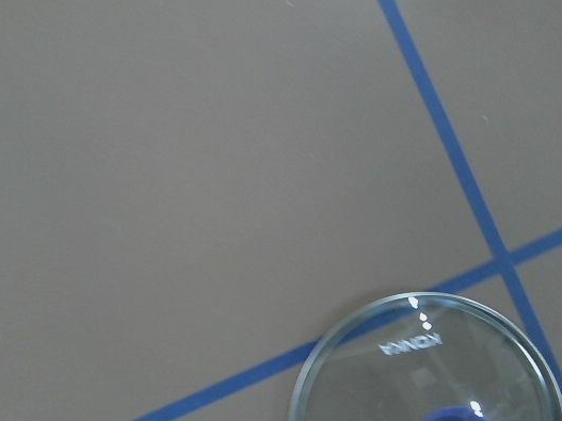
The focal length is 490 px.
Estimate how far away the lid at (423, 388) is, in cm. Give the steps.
Real size: about 16.9 cm
Edges: (294, 388), (558, 388)
Size in the image = 558 - 294 = 264 px
Distance from the camera = focal length * real size / size in the image = 490 * 16.9 / 264 = 31.4 cm
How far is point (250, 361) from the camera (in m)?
0.310
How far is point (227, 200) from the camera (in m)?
0.312
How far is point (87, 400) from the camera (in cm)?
30.6
